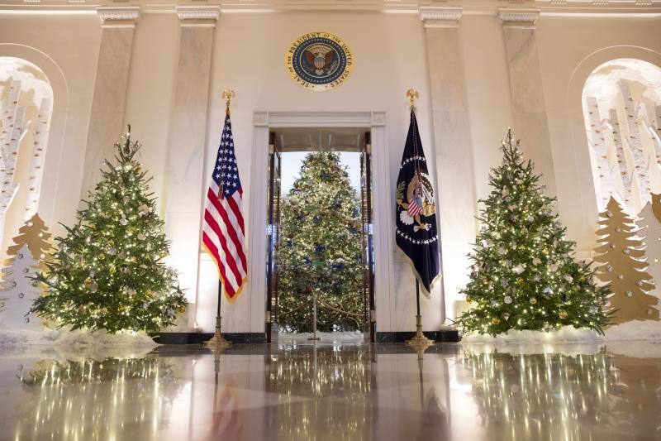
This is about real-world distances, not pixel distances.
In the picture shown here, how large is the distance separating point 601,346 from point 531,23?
22.1 feet

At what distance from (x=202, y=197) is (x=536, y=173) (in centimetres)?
592

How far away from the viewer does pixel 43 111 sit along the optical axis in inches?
340

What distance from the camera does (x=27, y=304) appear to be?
6.30 metres

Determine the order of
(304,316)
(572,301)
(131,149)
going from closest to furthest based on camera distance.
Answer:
(572,301) → (131,149) → (304,316)

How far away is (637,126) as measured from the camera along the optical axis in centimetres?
880

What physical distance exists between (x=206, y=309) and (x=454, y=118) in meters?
5.53

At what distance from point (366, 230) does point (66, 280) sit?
4.64 metres

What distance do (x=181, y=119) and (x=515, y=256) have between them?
6068 millimetres

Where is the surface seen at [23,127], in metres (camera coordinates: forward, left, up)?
(8.69, 6.15, 1.87)

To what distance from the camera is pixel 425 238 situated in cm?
686

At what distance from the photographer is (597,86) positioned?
897cm

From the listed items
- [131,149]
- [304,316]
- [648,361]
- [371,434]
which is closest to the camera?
[371,434]

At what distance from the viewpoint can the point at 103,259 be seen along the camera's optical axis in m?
5.79

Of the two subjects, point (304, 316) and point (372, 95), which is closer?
point (372, 95)

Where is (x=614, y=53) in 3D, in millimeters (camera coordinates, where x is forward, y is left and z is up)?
(8641, -5652, 3324)

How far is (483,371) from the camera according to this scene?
2.13 metres

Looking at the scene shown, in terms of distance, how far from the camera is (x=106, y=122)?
7883 millimetres

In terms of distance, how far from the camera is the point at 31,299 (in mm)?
6305

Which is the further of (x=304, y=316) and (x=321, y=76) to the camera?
(x=304, y=316)

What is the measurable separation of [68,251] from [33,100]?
4.78 m

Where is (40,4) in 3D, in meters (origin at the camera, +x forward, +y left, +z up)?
(8.55, 5.71, 4.25)

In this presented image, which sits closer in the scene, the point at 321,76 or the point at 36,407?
the point at 36,407
